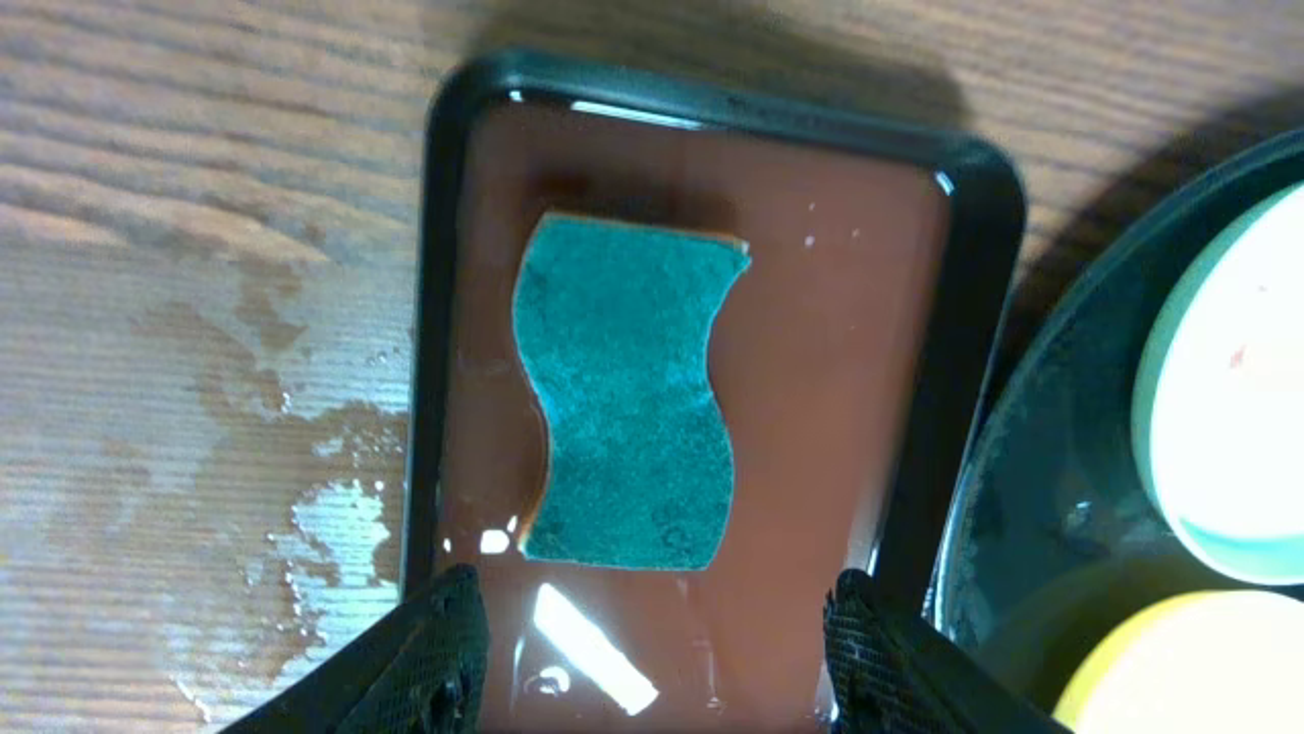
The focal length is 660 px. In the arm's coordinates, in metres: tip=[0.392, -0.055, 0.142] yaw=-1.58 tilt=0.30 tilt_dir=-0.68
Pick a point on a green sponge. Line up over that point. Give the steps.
Green sponge: at (622, 286)
Going straight down, the gripper lands at: (580, 388)
Gap right in the picture ≈ 0.013 m
Gap up in the picture ≈ 0.033 m
Picture right, in the arm's axes = (cos(yaw), sin(yaw)) = (cos(-1.58), sin(-1.58)) = (-0.009, -1.000)
Picture up, in the arm's axes = (-sin(yaw), cos(yaw)) = (1.000, -0.009)
Move = gap right × picture right + gap up × picture up = 0.013 × (-0.009, -1.000) + 0.033 × (1.000, -0.009) = (0.033, -0.013) m
New position = tip + move = (0.392, -0.055) + (0.033, -0.013) = (0.425, -0.068) m
Length of the move = √(0.033² + (-0.013)²) = 0.035 m
Lined up before moving (within 0.02 m)? 0.035 ≥ 0.02, so no
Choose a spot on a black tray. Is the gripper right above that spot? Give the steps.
Black tray: at (514, 72)
Going straight down, the gripper lands at: (580, 388)
Gap right in the picture ≈ -0.018 m
Gap up in the picture ≈ 0.096 m
Picture right, in the arm's axes = (cos(yaw), sin(yaw)) = (cos(-1.58), sin(-1.58)) = (-0.009, -1.000)
Picture up, in the arm's axes = (-sin(yaw), cos(yaw)) = (1.000, -0.009)
Move = gap right × picture right + gap up × picture up = -0.018 × (-0.009, -1.000) + 0.096 × (1.000, -0.009) = (0.096, 0.017) m
New position = tip + move = (0.392, -0.055) + (0.096, 0.017) = (0.488, -0.038) m
Length of the move = √(0.096² + 0.017²) = 0.097 m
Lined up (within 0.02 m)? 0.097 ≥ 0.02, so no
